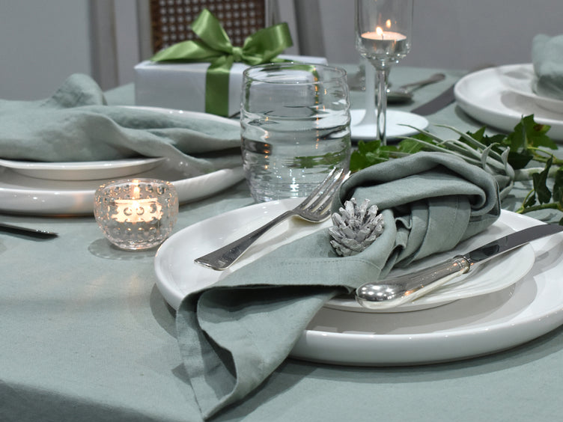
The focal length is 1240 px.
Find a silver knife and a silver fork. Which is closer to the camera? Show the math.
Silver knife: pixel (444, 270), depth: about 78.4 cm
Silver fork: pixel (302, 210), depth: about 91.0 cm
Depths: 78.4 < 91.0
Closer: silver knife
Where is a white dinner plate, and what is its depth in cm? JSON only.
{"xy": [415, 327], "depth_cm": 76.4}
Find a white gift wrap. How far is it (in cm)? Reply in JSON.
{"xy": [189, 84], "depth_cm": 129.2}
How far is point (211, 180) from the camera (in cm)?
101.8
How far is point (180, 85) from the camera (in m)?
1.297
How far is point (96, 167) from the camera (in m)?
1.000
